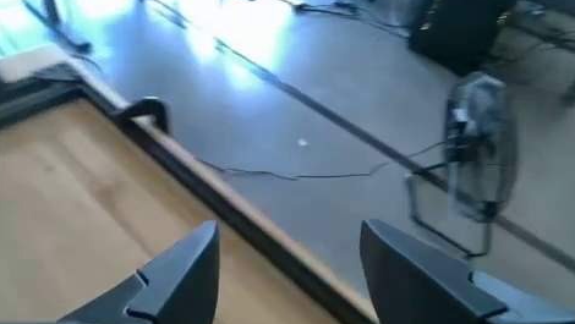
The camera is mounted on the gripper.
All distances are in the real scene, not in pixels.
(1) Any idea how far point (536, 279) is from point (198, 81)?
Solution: about 180 cm
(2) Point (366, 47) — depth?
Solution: about 272 cm
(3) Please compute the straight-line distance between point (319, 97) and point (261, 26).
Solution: about 83 cm
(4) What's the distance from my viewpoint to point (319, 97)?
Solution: about 223 cm
